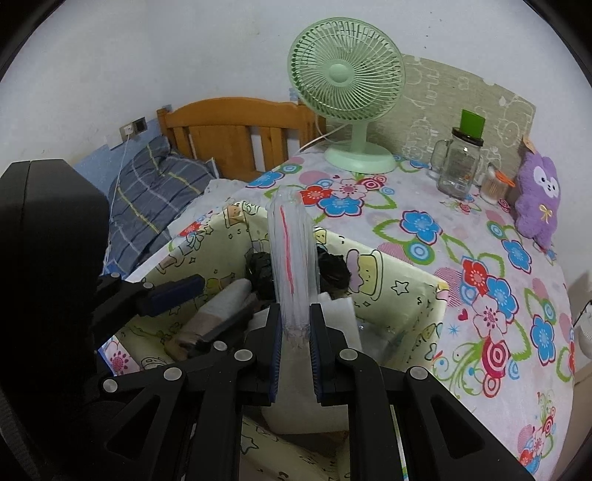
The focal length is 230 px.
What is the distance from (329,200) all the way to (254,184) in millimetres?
155

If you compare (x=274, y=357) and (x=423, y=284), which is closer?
(x=274, y=357)

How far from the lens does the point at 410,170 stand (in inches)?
18.28

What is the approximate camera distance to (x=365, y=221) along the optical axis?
0.335 metres

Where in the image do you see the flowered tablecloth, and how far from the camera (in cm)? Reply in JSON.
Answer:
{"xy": [481, 259], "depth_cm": 26.7}

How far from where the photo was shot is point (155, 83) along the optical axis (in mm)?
816

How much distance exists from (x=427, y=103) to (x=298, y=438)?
64.9 centimetres

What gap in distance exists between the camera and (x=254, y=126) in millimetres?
715

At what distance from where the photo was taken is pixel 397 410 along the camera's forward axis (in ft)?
0.212

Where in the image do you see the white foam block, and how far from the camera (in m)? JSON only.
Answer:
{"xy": [340, 307], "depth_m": 0.146}

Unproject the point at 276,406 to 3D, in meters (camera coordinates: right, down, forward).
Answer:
(-0.011, 0.095, 0.119)

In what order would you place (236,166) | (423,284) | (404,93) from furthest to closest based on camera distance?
(236,166)
(404,93)
(423,284)

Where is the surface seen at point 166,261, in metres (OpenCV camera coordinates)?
(-0.100, 0.006, 0.159)

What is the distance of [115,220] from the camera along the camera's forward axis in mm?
723

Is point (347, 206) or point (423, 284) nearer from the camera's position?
point (423, 284)

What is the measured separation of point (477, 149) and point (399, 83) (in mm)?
198

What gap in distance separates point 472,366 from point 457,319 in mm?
62

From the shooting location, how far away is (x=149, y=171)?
84.4 centimetres

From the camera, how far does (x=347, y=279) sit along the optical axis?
0.565ft
